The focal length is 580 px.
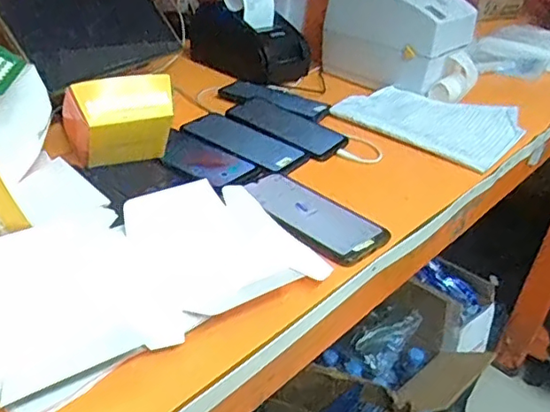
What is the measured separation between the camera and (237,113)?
81.2 centimetres

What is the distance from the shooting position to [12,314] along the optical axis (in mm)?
453

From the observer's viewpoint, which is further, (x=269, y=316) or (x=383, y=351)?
(x=383, y=351)

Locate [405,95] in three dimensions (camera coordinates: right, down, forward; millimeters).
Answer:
(214, -183, 948)

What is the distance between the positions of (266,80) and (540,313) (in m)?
0.988

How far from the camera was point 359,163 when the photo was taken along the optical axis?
0.752m

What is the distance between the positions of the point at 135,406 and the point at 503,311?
52.54 inches

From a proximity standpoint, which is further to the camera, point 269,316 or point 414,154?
point 414,154

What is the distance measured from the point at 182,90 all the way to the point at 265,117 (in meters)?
0.157

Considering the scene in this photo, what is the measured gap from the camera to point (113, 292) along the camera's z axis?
48.0cm

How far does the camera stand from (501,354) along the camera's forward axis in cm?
151.2

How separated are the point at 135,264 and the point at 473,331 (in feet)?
2.807

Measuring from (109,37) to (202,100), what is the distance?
156 mm

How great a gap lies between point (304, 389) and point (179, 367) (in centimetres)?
62.1

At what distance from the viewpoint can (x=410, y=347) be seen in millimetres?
1121

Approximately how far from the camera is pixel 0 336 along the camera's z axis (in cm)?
43.2

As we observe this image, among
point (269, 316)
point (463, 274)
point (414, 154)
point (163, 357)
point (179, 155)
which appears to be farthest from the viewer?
point (463, 274)

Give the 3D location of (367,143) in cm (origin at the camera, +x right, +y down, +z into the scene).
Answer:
(12.9, -8.7, 80.1)

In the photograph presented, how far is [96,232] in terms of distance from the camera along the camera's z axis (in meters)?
0.537

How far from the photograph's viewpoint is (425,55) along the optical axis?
3.021ft

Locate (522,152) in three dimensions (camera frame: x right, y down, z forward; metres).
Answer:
(0.364, -0.079, 0.845)

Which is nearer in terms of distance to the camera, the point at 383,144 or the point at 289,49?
the point at 383,144

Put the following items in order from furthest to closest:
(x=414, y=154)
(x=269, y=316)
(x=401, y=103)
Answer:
(x=401, y=103), (x=414, y=154), (x=269, y=316)
